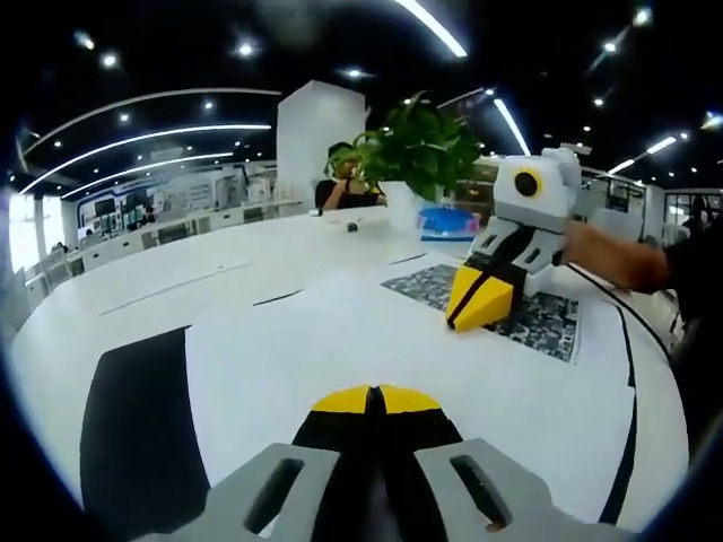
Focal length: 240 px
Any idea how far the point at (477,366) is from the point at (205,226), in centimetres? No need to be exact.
270 centimeters
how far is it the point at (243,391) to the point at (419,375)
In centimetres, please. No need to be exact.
11 centimeters
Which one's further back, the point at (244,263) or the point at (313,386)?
The point at (244,263)
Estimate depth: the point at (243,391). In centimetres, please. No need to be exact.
12 centimeters
